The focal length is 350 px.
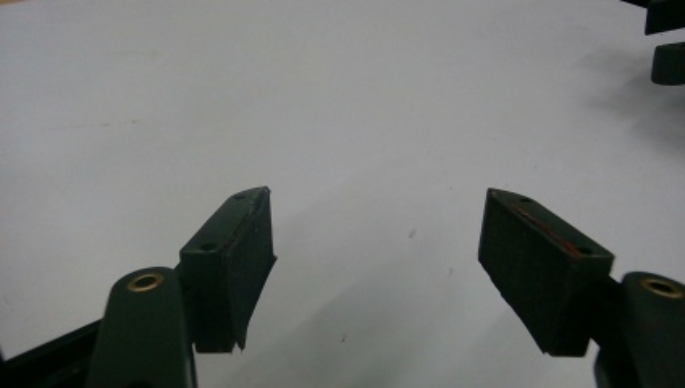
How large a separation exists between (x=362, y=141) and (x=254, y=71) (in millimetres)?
90

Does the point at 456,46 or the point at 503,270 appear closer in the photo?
the point at 503,270

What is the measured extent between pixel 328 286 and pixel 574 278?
0.273 feet

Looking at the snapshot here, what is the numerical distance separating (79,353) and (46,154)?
144 mm

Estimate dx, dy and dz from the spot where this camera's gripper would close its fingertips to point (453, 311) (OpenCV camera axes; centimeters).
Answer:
(3.1, 3.7, 1.6)

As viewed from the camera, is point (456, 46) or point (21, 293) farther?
point (456, 46)

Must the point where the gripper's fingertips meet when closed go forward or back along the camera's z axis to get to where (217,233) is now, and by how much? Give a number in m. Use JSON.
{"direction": "back", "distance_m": 0.038}

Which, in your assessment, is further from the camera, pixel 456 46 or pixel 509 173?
pixel 456 46

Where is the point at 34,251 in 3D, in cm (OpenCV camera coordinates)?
(-11.5, 2.2, 13.0)

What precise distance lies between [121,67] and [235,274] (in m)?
0.20

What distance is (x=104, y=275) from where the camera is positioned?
0.415ft

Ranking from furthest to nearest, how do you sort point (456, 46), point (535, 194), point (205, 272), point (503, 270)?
point (456, 46) → point (535, 194) → point (503, 270) → point (205, 272)

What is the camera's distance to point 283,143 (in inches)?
7.08

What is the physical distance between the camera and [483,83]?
0.23 m

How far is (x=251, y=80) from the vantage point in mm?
215

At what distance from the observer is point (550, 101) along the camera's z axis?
0.745 ft

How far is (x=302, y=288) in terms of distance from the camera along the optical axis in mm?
130

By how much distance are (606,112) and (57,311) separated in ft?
0.99

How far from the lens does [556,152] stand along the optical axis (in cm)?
19.3

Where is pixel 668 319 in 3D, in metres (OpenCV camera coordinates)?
(0.052, 0.020, 0.056)

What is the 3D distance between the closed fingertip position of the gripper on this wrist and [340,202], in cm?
4.6

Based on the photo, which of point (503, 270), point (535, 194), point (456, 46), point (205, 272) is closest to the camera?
point (205, 272)

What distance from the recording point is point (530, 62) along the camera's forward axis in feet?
0.85

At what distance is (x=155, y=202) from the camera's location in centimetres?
15.0

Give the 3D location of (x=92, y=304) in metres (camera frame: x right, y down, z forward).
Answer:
(-0.085, 0.038, 0.119)

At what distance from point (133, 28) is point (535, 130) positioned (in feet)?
0.91

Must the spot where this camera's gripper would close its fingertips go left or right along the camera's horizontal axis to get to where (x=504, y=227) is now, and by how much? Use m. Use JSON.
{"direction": "right", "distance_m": 0.031}
